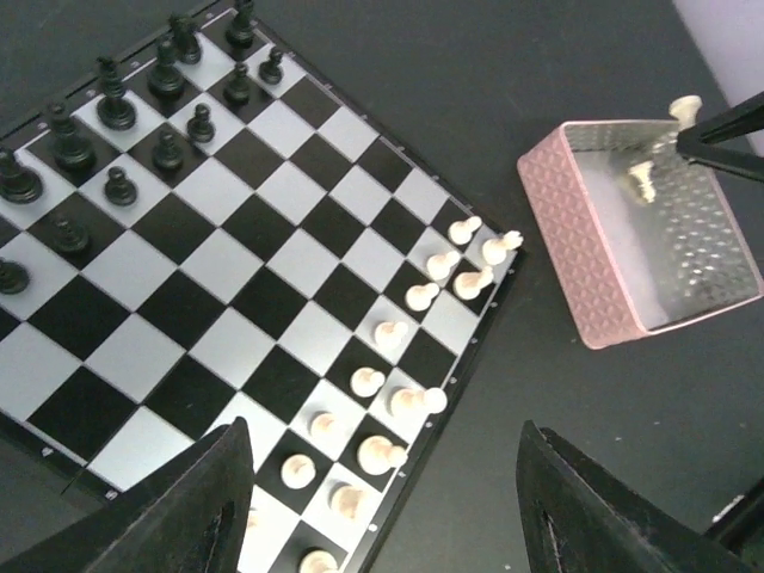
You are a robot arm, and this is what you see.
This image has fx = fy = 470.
In the gripper's camera frame: up or down to point at the white chessman at pixel x=380, y=456? Return JSON. -> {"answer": "down"}
The distance from the gripper fingertips to the board at pixel x=223, y=297 is what? Report lengths in cm. Return JSON. -> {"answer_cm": 17.8}
How far ahead, along the approach direction, is the white chessman at pixel x=380, y=456 from the gripper fingers? Report lengths in cm. Return JSON. -> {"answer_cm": 11.0}
Checking: how far is the white pawn at pixel x=462, y=229 from my camera right now? Report lengths in cm. Return JSON. -> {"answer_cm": 31.6}
Measure the sideways offset of the white chessman at pixel x=380, y=456 from the jaws. Report lengths in cm. Return JSON. Count left as positive. -> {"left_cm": 0.4}
Tell me the sideways distance I'd have to cover to line up with the white pawn at pixel x=462, y=229. Report lengths in cm. Return JSON. Use signs: + is left. -> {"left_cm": -4.9}
